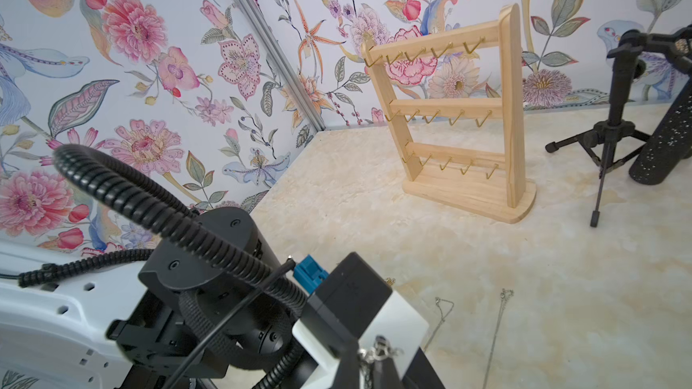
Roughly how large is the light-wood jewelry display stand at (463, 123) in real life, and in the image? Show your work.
Physical span ≈ 27.5 cm
Endpoints: (441, 32), (487, 216)
Apparent span = √((487 - 441)² + (216 - 32)²) = 190 px
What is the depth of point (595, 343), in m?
0.299
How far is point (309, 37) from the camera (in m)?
0.784
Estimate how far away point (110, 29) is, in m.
0.591
